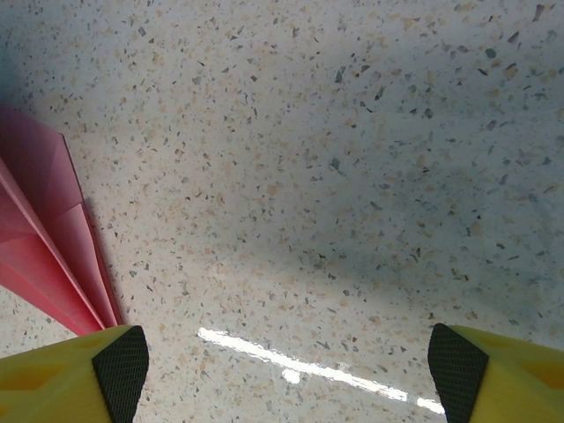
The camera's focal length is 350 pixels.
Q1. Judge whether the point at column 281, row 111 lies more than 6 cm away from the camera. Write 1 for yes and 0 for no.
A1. 1

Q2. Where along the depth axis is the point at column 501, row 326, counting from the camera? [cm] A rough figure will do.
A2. 11 cm

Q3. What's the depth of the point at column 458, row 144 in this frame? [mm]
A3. 111 mm

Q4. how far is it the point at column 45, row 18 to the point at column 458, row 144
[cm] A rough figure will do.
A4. 21 cm

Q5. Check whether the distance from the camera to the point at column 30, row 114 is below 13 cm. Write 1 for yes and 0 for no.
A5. 0

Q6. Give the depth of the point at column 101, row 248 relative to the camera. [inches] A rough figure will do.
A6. 7 in

